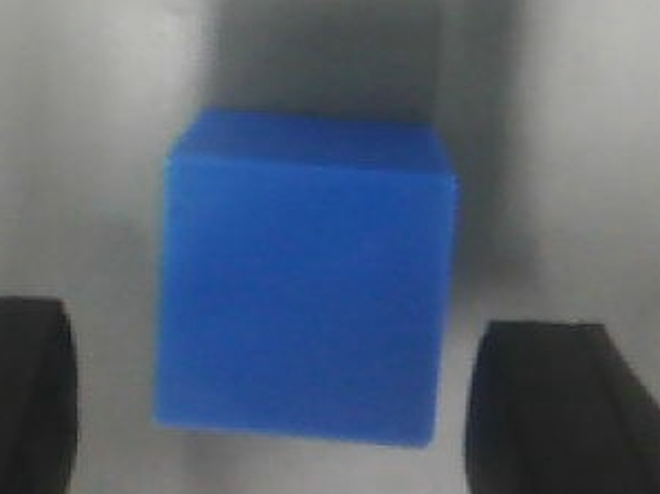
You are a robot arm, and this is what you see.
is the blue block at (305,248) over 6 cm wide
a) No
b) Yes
a) No
